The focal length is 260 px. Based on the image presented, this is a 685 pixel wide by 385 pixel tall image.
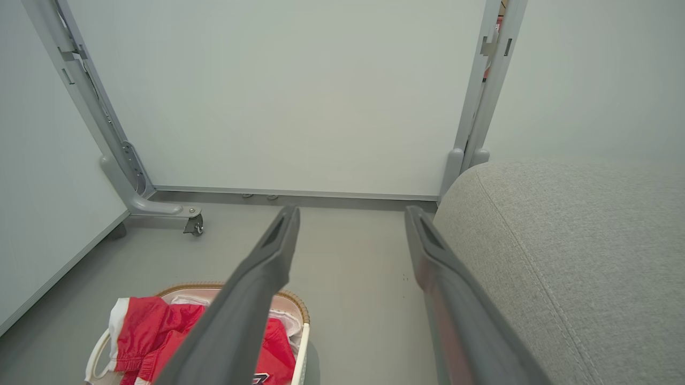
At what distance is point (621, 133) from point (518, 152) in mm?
251

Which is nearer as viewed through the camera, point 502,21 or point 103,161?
point 502,21

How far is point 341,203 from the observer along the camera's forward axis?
2.906ft

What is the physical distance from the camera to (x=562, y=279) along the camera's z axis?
245 millimetres

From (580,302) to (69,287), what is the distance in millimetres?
1008

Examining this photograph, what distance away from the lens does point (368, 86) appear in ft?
2.091

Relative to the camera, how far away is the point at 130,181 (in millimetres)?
786

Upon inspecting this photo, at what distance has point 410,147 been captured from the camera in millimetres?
714

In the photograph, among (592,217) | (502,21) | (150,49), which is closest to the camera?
(592,217)

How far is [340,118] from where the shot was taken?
2.252 ft

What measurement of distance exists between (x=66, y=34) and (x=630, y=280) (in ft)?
3.502

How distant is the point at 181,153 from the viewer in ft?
2.568

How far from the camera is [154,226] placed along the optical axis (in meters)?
0.816

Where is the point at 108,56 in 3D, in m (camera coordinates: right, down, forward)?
(-0.595, -0.343, 0.638)

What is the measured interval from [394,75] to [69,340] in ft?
3.054

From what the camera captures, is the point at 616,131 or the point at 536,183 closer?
the point at 536,183

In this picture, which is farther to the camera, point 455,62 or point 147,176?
point 147,176

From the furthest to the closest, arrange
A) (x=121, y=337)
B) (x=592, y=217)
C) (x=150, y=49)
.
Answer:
(x=150, y=49) > (x=121, y=337) > (x=592, y=217)

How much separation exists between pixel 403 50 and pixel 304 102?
0.872 feet

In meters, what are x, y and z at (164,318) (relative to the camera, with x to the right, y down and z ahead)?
(-0.286, 0.206, 0.411)

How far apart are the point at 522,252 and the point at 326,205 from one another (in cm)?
64.8

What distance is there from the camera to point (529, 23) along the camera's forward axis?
21.09 inches

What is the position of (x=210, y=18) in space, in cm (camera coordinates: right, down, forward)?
(-29.8, -39.0, 58.0)
